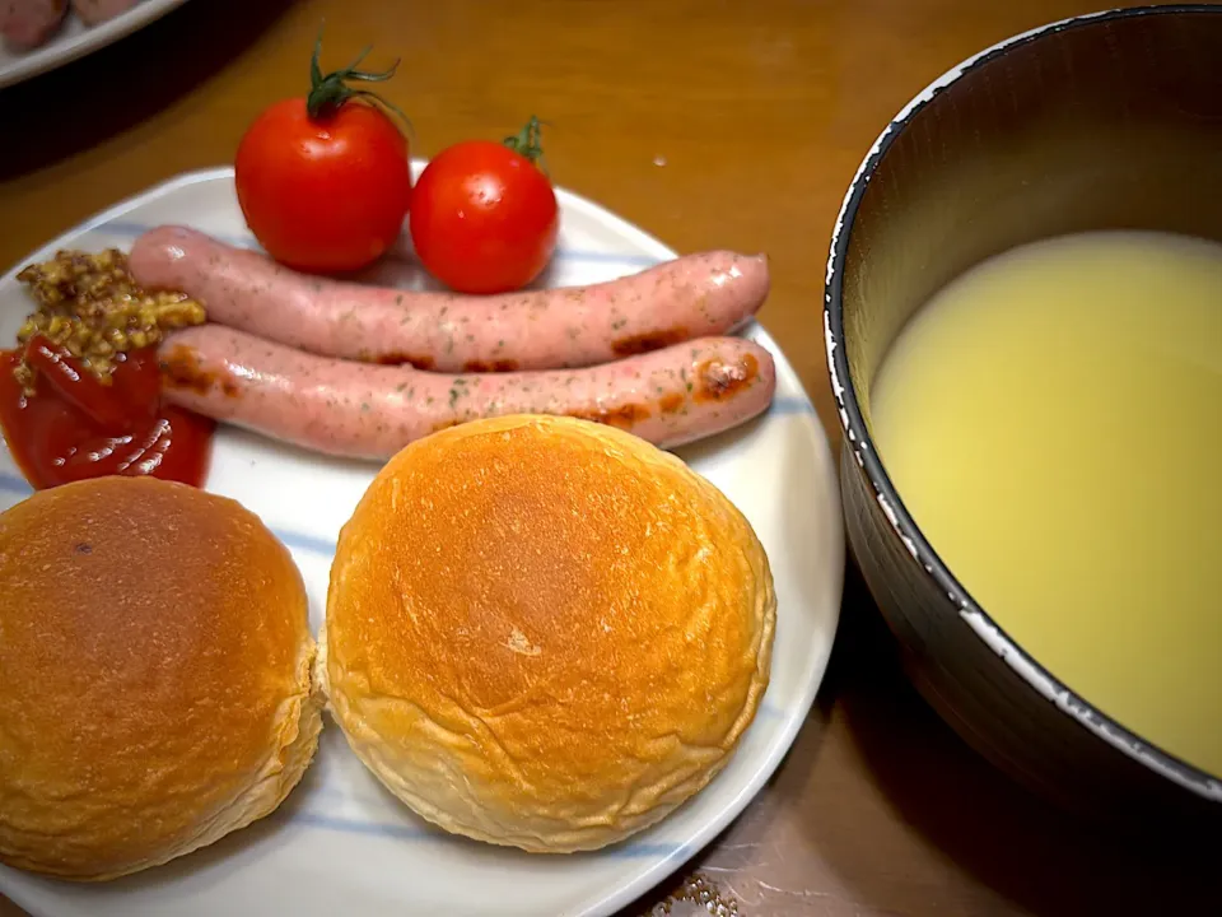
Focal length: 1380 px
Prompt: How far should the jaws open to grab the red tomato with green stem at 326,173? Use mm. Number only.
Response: 37

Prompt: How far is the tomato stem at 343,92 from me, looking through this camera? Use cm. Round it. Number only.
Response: 29

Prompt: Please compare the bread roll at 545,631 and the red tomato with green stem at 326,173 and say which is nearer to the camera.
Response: bread roll

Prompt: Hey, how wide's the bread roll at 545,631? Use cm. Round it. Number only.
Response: 8

